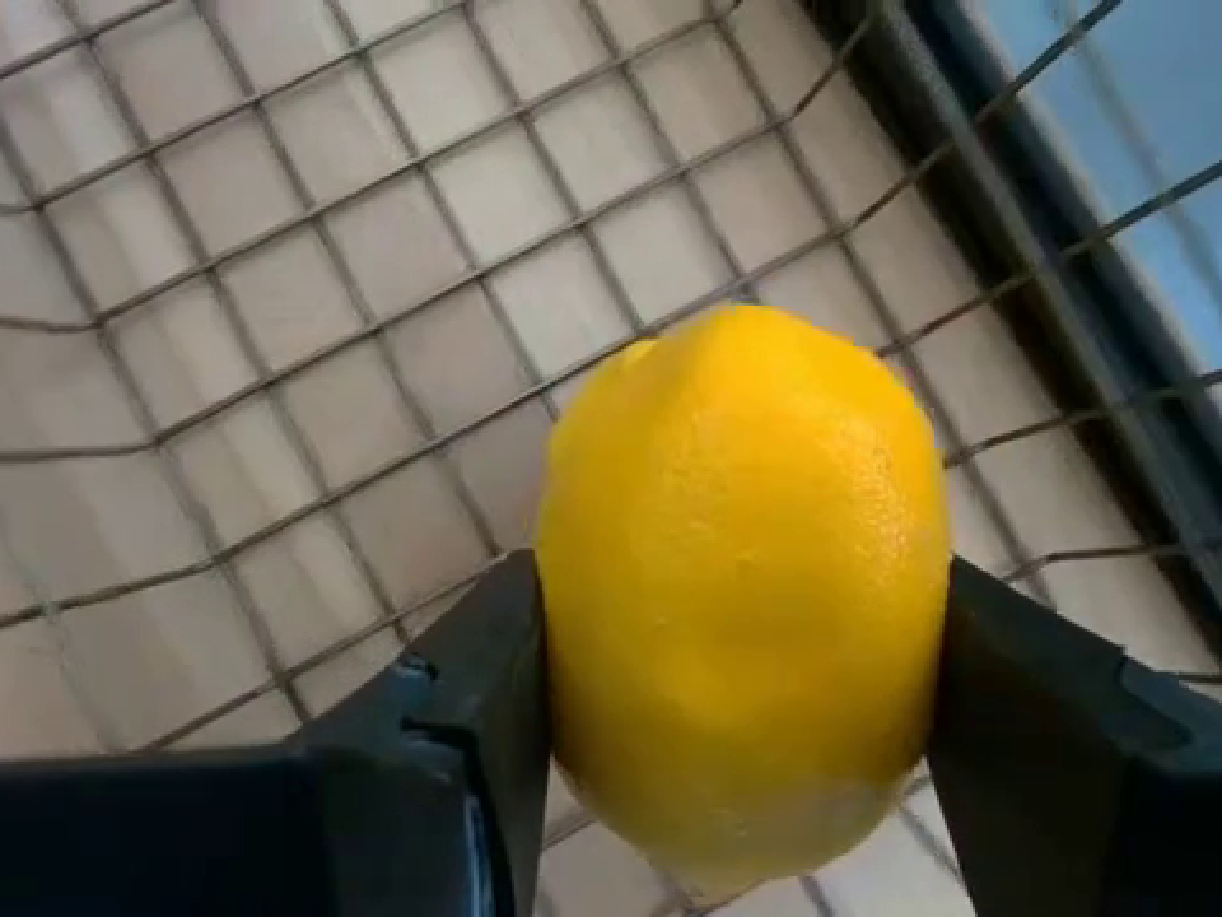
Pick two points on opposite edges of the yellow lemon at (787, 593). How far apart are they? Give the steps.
Physical size ≈ 4.4 cm
Opposite edges: (547, 617), (945, 578)
Apparent size = √((945 - 547)² + (617 - 578)²) = 400 px
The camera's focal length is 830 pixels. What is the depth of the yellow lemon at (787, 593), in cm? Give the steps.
Distance from the camera = focal length × physical size / apparent size = 830 × 4.4 / 400 = 9.1 cm
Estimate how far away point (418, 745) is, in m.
0.06
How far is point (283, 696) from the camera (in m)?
0.18
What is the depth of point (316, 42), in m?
0.19
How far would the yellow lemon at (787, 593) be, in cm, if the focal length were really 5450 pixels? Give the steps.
Distance from the camera = focal length × physical size / apparent size = 5450 × 4.4 / 400 = 60.0 cm
